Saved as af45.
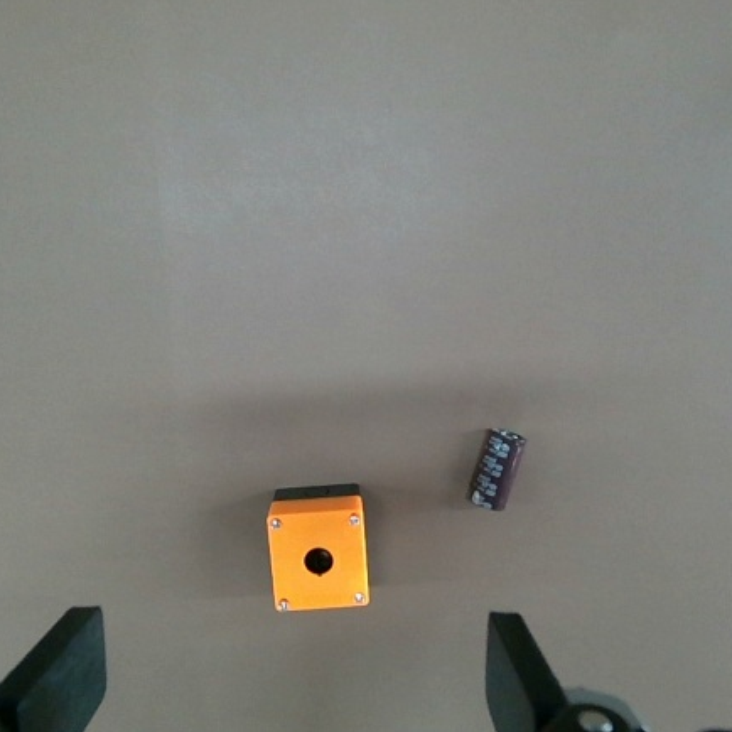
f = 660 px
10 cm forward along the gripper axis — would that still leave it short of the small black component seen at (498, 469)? Yep.
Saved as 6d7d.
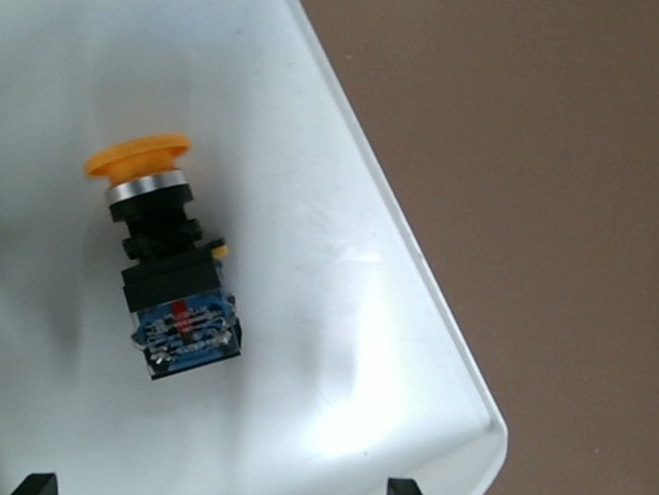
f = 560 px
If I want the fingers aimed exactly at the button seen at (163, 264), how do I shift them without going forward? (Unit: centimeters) left by 2.3; up by 6.4
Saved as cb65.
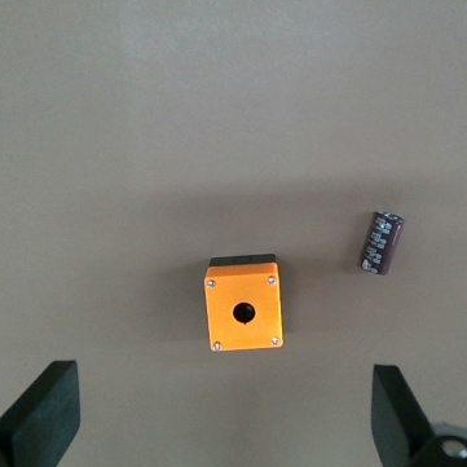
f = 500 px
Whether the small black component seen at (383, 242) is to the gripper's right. Yep.
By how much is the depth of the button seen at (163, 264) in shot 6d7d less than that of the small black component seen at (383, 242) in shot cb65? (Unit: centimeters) 32.5
